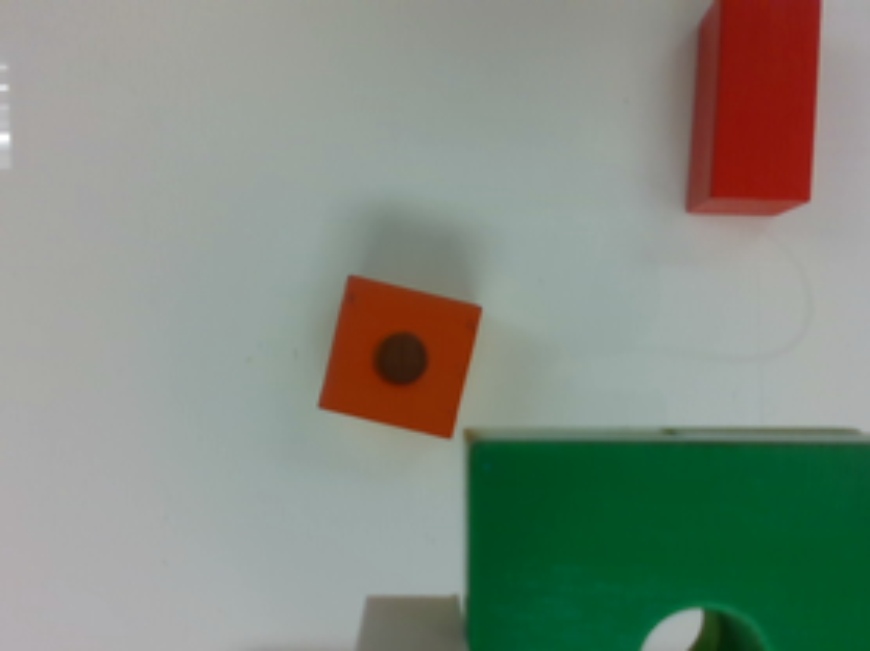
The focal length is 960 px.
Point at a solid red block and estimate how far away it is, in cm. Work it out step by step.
Location: (758, 45)
Endpoints: (697, 102), (816, 110)
Apparent size = √((816 - 697)² + (110 - 102)²) = 119 px
Physical size ≈ 3.2 cm
Depth = focal length × physical size / apparent size = 960 × 3.2 / 119 = 25.8 cm
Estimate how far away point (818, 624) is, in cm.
10.8
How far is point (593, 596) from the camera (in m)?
0.107
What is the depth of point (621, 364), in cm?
29.1
